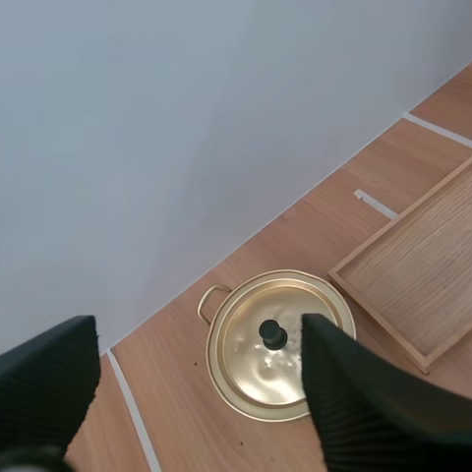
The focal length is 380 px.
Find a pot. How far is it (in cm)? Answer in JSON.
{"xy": [254, 341], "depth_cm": 42.3}
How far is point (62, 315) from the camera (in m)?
0.503
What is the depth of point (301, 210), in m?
0.603
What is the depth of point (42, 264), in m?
0.444
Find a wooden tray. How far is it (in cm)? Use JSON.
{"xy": [447, 263], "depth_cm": 46.0}
